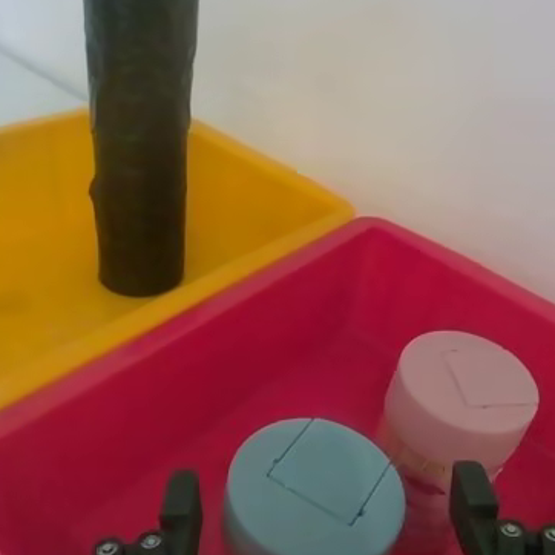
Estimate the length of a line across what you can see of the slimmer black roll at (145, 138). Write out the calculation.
Actual size ≈ 4.3 cm
Edges: (92, 138), (186, 138)
Apparent size = 186 - 92 = 94 px
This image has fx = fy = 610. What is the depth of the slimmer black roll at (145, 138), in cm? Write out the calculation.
Depth = focal length · actual size / apparent size = 610 · 4.3 / 94 = 27.9 cm
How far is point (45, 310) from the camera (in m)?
0.321
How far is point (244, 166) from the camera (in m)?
0.342
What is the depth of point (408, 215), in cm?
38.5
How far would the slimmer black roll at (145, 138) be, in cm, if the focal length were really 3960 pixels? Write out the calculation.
Depth = focal length · actual size / apparent size = 3960 · 4.3 / 94 = 181.1 cm
